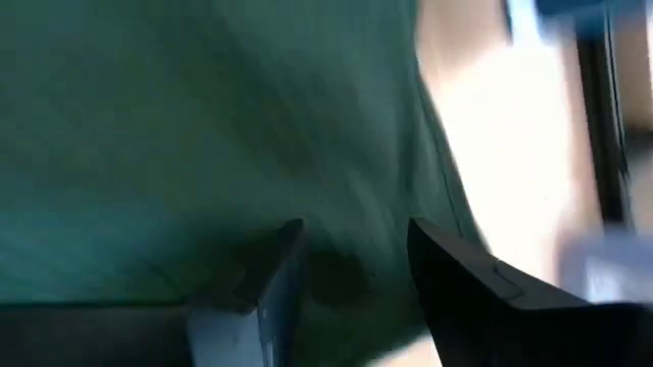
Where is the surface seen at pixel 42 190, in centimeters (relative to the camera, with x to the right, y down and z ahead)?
(-8.0, 0.2, 9.3)

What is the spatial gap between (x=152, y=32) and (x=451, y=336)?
4.95 inches

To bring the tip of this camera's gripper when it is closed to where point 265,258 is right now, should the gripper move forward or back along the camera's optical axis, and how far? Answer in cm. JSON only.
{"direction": "back", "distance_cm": 3.3}

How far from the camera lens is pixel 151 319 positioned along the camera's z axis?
0.115 ft

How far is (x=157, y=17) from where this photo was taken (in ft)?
0.354

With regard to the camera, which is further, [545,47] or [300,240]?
[545,47]

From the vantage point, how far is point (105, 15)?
0.101 meters

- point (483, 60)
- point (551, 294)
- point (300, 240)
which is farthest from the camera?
point (483, 60)

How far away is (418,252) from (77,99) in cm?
11.1

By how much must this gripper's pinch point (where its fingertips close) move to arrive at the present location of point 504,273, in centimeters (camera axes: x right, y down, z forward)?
(2.7, 0.0, -4.0)

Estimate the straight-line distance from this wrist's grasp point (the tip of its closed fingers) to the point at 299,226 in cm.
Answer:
2.2

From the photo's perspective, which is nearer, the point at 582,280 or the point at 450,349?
the point at 450,349

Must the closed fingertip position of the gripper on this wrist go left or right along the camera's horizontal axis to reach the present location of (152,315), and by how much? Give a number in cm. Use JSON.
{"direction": "left", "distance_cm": 2.9}

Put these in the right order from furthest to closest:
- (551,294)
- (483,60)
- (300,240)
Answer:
(483,60)
(300,240)
(551,294)

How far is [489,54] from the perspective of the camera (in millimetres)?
226

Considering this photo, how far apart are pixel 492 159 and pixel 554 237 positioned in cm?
11.9

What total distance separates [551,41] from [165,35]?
0.295m

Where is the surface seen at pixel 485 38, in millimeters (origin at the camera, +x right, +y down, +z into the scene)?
(107, -99, 222)

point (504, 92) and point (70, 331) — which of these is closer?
point (70, 331)

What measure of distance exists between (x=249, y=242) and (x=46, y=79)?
0.078 m

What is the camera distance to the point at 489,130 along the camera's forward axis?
0.750 ft

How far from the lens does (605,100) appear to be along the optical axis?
0.994ft

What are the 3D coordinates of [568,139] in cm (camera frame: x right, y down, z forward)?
(21.7, -4.1, 29.5)

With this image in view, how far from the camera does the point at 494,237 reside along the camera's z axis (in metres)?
0.238

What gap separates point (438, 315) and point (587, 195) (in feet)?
1.065

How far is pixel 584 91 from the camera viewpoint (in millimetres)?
308

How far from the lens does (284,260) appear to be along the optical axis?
0.076m
